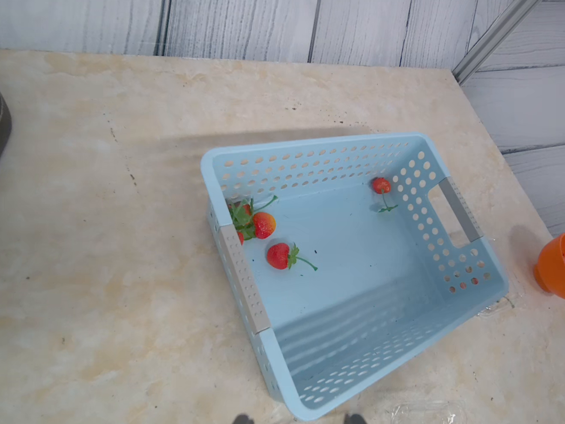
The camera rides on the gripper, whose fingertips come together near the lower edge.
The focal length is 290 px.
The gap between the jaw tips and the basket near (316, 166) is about 10.2 inches.
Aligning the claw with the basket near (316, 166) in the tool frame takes 1.3 inches to the right and 1.1 inches up.
